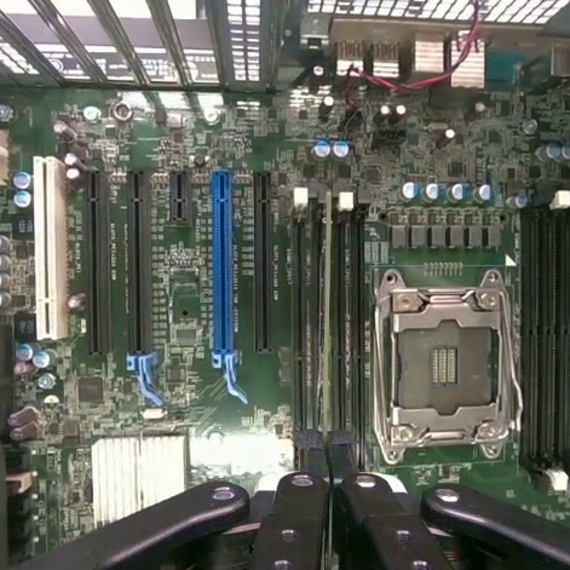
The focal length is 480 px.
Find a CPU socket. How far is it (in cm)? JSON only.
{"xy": [445, 387], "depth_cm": 25.4}
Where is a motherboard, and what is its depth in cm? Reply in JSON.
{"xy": [241, 272], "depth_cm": 24.5}
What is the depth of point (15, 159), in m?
0.232
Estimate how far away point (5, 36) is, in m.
0.188
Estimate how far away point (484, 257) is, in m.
0.257
